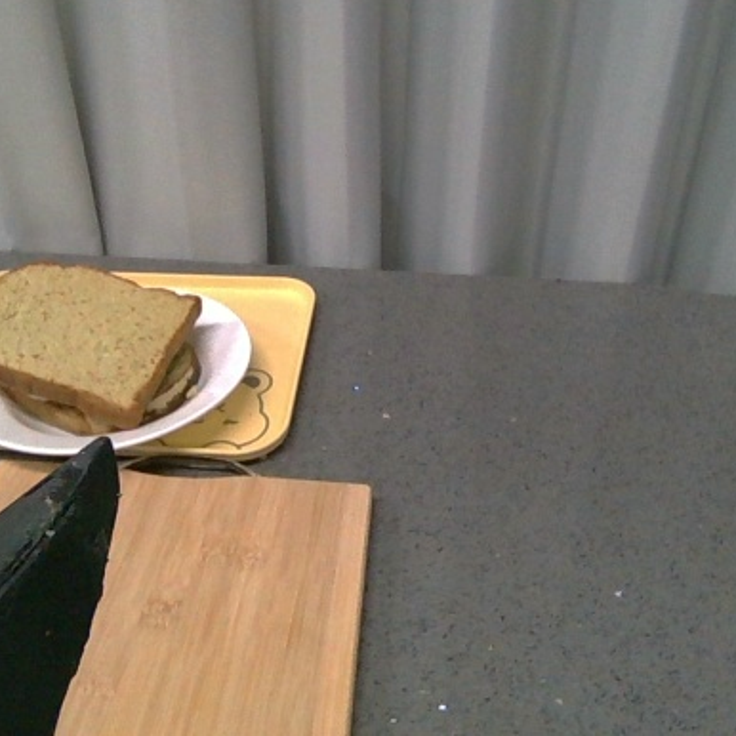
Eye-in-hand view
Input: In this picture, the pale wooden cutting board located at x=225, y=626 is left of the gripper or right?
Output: The pale wooden cutting board located at x=225, y=626? left.
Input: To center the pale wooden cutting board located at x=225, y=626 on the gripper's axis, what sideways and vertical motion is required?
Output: Shift 7.1 cm to the left and 26.4 cm down.
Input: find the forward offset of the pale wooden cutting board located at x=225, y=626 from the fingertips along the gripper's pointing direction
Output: About 16.5 cm, forward only.
